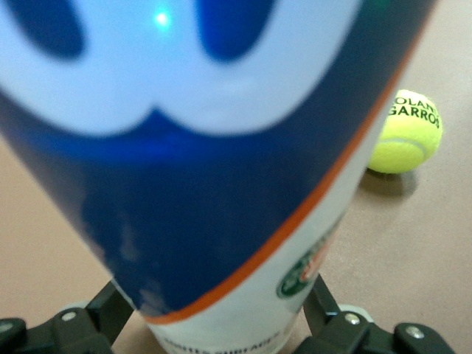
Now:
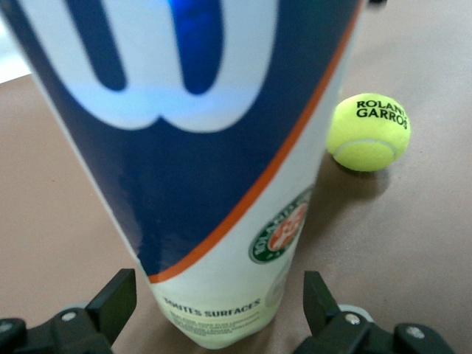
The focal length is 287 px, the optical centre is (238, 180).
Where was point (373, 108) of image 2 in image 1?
[403, 106]
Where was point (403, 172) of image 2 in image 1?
[430, 175]
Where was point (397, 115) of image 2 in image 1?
[429, 113]
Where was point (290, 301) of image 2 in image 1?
hidden
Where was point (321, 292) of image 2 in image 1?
on the gripper
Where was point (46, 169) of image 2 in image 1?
hidden
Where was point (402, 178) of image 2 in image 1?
[429, 181]
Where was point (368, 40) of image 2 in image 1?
hidden
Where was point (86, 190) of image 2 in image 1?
hidden
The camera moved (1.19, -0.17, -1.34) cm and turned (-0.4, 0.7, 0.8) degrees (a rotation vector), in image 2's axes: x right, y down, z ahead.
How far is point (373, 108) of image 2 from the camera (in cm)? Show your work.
Match in image 1: (403, 106)
Lens distortion: small
Without the rotation = (403, 106) rotated by (0.4, -0.7, -0.8) degrees = (398, 102)
Parallax in x = 398 - 373 = 25 px
Pixels from centre = 398 - 238 = 160 px
Depth = (focal length * move right - pixels from centre * move ahead) / parallax = (287 * 1.19 - 160 * (-1.34)) / 25 = (341.53 - (-214.4)) / 25 = 555.93 / 25 = 22.2 cm
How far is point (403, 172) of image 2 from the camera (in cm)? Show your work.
Match in image 1: (430, 175)
Lens distortion: small
Without the rotation = (430, 175) rotated by (0.4, -0.7, -0.8) degrees = (425, 170)
Parallax in x = 425 - 403 = 22 px
Pixels from centre = 425 - 238 = 187 px
Depth = (focal length * move right - pixels from centre * move ahead) / parallax = (287 * 1.19 - 187 * (-1.34)) / 22 = (341.53 - (-250.58)) / 22 = 592.11 / 22 = 26.9 cm
